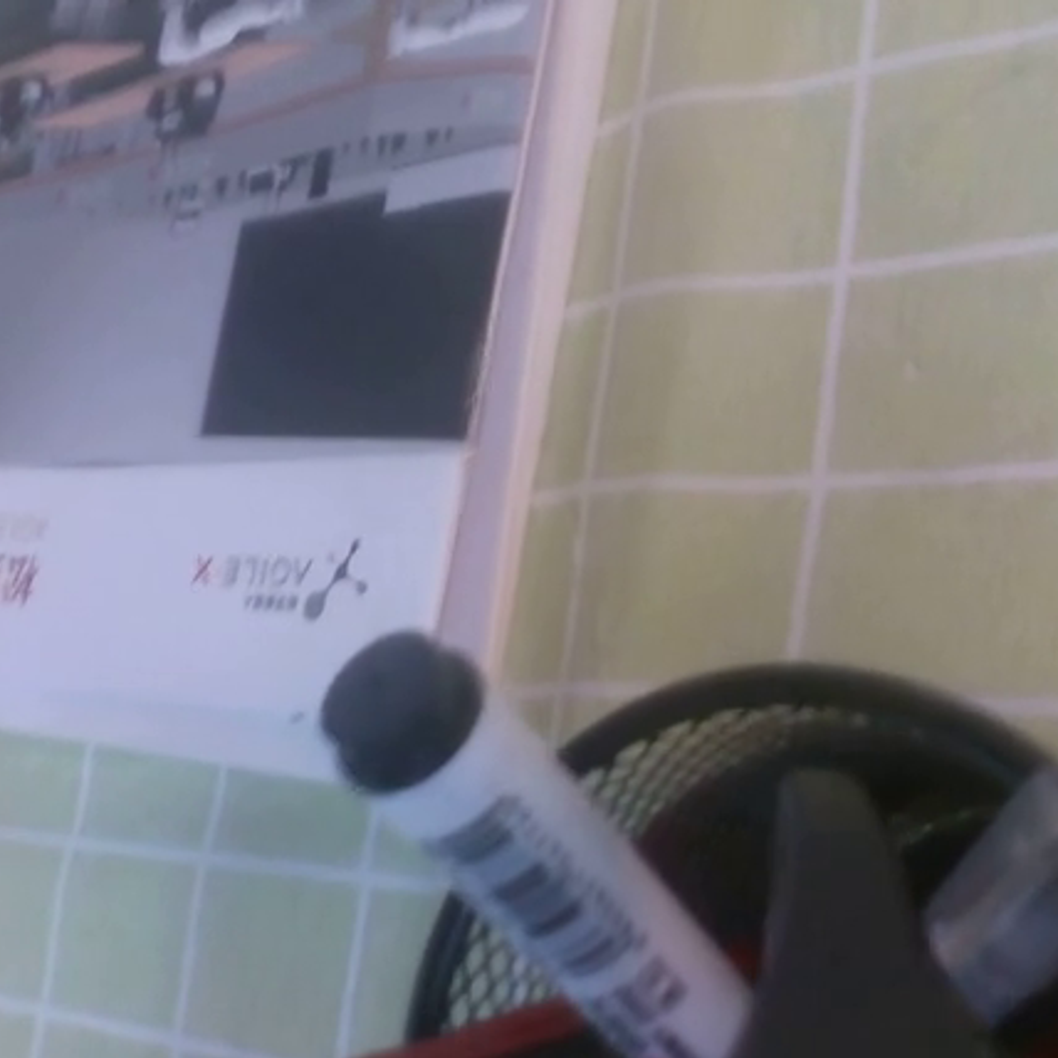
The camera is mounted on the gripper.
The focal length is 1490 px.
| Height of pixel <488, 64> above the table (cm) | 2.9 |
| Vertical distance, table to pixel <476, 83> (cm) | 2.9 |
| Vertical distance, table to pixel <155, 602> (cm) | 2.8 |
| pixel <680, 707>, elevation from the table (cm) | 9.6 |
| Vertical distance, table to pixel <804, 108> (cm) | 0.0 |
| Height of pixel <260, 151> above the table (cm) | 2.8 |
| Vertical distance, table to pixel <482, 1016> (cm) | 9.4 |
